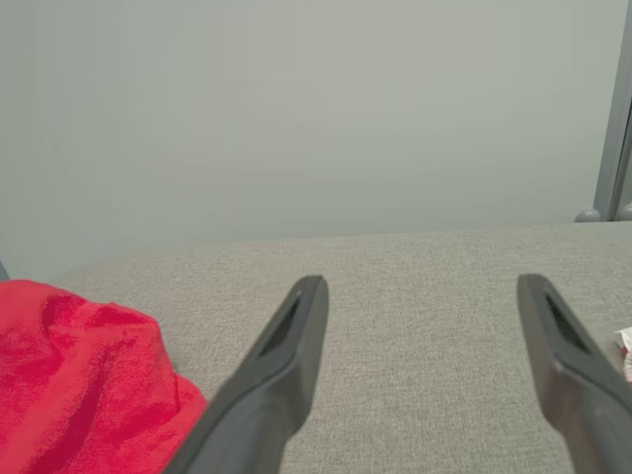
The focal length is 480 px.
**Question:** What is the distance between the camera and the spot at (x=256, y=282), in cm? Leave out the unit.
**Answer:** 38.8

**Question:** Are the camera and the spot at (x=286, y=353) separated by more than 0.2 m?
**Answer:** No

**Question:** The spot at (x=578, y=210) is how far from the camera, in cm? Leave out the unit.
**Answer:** 67.4

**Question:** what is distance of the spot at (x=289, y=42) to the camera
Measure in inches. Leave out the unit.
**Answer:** 25.3

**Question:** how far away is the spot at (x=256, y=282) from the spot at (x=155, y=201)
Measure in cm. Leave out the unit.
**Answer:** 44.9

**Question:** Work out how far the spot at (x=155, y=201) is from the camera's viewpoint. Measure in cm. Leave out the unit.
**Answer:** 78.6

